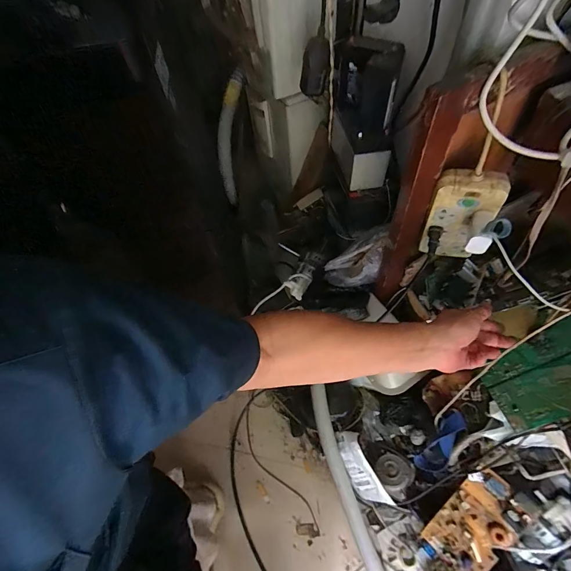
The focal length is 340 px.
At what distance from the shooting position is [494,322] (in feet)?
1.740

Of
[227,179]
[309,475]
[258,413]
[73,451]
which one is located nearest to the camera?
[73,451]

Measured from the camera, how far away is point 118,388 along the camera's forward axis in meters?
0.208

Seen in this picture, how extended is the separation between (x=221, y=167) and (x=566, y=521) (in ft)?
3.750

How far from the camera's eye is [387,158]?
23.35 inches

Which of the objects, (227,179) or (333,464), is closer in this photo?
(333,464)

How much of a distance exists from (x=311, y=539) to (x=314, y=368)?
59.6 cm

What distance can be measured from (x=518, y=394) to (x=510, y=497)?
0.211 m

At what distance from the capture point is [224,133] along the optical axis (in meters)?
1.028

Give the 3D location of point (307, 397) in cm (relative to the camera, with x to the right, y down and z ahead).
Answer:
(5.6, 28.6, 86.9)

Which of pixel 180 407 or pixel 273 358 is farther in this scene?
pixel 273 358

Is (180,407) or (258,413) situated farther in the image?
(258,413)

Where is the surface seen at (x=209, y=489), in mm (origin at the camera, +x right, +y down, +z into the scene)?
(-175, 469, 781)

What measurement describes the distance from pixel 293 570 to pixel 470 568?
35.7cm

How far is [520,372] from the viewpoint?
53.7 centimetres

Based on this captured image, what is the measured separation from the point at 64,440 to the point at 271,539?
76.2 cm

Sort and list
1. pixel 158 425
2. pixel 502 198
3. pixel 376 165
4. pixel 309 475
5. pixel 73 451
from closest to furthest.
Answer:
pixel 73 451 < pixel 158 425 < pixel 502 198 < pixel 376 165 < pixel 309 475

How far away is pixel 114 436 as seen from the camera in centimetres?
22.4

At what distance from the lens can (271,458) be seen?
2.794 ft

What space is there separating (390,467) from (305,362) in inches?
21.21

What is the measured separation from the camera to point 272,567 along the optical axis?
0.741m

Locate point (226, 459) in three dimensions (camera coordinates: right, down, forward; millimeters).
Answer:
(-164, 482, 943)

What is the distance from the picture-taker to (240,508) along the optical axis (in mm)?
805
